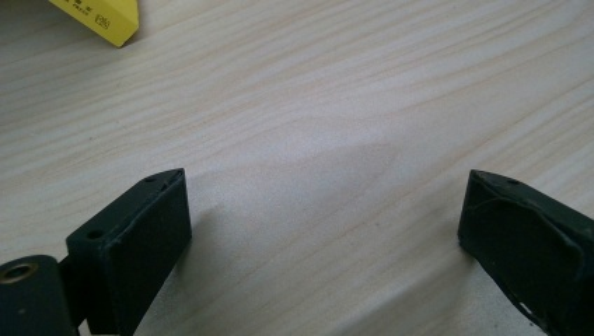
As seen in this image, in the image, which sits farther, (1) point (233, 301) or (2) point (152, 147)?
(2) point (152, 147)

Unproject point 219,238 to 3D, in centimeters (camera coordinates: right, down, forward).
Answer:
(-2.5, 2.3, 9.8)

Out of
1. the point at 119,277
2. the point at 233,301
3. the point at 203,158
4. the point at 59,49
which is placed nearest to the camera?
the point at 119,277

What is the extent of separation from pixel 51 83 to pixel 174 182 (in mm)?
96

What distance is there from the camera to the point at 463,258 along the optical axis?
0.095m

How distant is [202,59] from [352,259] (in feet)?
0.344

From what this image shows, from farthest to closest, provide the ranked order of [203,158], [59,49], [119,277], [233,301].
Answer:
1. [59,49]
2. [203,158]
3. [233,301]
4. [119,277]

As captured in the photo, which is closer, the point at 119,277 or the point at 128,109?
the point at 119,277

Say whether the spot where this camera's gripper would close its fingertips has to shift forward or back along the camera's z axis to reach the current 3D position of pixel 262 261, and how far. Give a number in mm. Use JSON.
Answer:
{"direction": "back", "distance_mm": 19}

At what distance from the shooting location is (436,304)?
8.9 centimetres

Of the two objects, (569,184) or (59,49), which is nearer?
(569,184)

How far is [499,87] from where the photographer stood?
4.96 inches

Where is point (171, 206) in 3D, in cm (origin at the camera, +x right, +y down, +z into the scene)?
(-3.3, 1.0, 7.9)

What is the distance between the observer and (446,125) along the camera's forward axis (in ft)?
0.386

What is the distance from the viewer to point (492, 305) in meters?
0.088

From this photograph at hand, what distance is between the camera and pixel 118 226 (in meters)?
0.062

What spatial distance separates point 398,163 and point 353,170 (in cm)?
1.7

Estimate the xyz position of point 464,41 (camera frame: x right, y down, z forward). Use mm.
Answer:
(77, -58, 139)

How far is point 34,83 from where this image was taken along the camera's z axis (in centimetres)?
13.0

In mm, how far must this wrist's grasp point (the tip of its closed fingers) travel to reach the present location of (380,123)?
34

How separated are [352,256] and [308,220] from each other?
0.018 m

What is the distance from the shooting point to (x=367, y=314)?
3.46 inches

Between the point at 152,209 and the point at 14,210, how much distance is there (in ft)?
0.232

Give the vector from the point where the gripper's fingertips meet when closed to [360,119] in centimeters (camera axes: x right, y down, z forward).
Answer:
(1.6, -2.6, 0.6)

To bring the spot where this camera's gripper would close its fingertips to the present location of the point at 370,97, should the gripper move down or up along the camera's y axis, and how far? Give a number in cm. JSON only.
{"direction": "up", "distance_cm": 3.6}

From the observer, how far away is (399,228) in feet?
0.325

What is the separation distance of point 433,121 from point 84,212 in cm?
13.1
